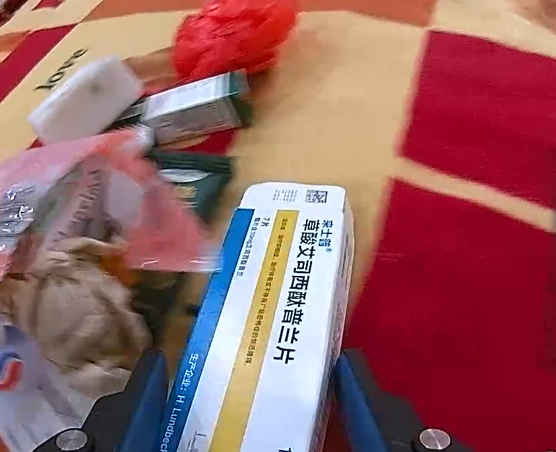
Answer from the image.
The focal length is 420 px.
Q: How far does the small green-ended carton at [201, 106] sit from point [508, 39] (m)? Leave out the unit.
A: 0.202
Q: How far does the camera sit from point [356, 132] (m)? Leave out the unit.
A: 0.197
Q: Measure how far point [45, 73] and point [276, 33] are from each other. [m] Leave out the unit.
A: 0.231
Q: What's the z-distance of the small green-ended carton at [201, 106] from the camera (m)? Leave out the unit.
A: 0.198
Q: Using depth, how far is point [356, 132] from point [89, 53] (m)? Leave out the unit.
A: 0.253
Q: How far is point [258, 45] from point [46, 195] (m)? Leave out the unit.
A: 0.141
